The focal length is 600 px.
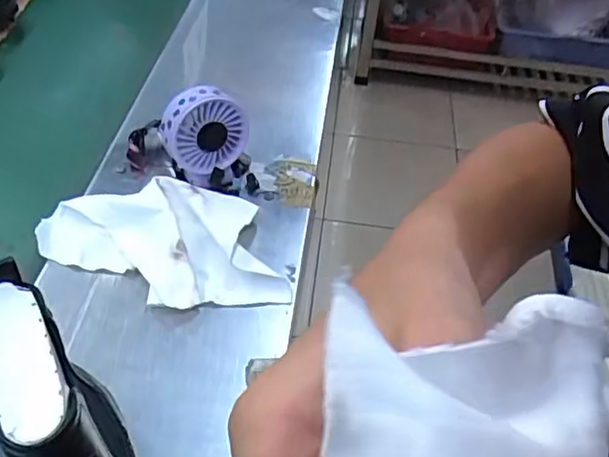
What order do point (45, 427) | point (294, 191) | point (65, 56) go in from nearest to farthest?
point (45, 427) < point (294, 191) < point (65, 56)

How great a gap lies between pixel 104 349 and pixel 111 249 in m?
0.099

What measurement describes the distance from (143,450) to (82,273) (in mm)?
180

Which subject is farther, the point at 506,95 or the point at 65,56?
the point at 506,95

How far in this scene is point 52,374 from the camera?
0.303 metres

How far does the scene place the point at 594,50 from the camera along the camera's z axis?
2012 millimetres

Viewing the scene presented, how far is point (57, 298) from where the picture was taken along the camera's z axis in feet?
1.719

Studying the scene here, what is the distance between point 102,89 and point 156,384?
0.623m

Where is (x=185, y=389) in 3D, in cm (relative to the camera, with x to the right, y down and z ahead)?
(-9.3, 12.5, 46.9)

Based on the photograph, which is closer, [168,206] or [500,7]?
[168,206]

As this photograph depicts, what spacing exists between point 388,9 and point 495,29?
36.9cm

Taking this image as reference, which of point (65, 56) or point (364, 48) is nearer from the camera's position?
point (65, 56)

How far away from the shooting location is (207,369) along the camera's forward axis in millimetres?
487

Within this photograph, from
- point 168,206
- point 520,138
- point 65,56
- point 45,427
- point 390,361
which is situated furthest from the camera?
point 65,56

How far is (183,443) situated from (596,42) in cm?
205.9

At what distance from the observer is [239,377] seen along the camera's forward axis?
48.1 centimetres

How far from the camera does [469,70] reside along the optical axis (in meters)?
1.988

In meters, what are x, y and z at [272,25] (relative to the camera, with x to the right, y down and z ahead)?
(-0.050, -0.315, 0.935)

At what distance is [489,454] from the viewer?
0.108 m

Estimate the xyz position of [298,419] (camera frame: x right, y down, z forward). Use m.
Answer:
(-0.002, 0.048, 0.152)

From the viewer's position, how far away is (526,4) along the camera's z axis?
209.3 centimetres

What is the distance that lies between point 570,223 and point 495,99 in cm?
174.7

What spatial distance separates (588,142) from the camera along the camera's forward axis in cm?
35.5
